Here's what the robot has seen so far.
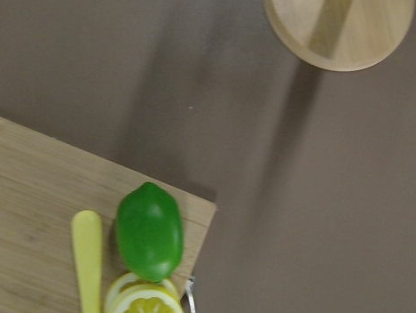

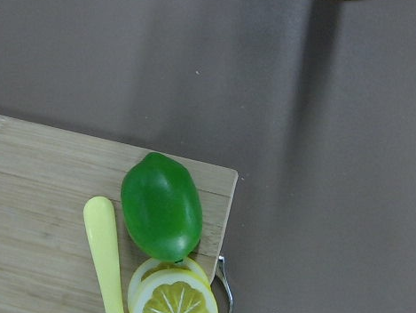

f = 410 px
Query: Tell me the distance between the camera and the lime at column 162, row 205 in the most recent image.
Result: Approximately 10.1 inches
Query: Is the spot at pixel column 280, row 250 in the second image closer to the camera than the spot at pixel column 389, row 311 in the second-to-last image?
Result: Yep
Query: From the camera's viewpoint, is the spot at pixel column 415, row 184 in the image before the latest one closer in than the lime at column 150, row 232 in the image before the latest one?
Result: Nope
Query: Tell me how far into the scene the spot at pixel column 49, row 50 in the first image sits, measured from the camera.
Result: Approximately 13.9 inches
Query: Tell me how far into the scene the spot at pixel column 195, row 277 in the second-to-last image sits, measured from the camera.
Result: Approximately 13.8 inches
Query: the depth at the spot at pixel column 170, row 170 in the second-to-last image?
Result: Approximately 14.1 inches
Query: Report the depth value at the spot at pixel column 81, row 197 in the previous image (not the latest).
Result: Approximately 13.1 inches
